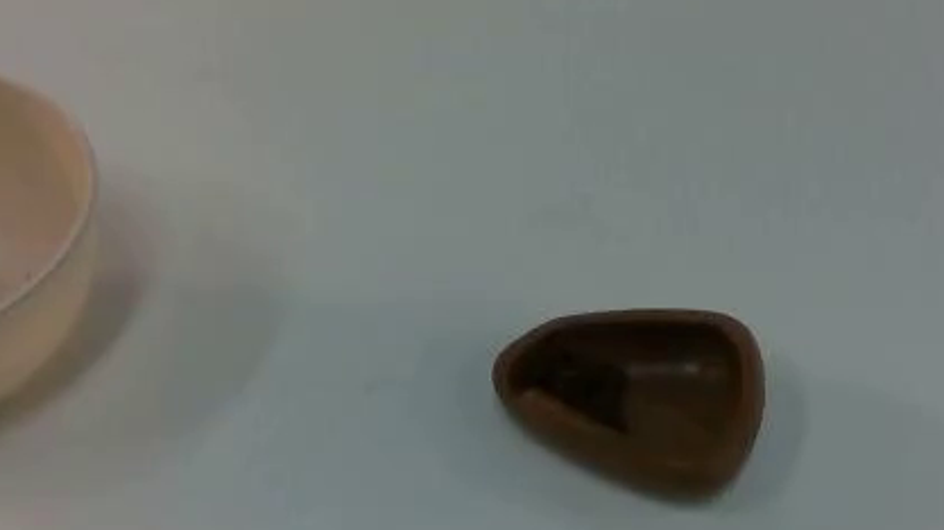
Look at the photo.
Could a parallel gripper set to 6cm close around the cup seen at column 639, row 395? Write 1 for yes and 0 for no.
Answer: 0
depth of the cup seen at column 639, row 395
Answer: approx. 49.6cm
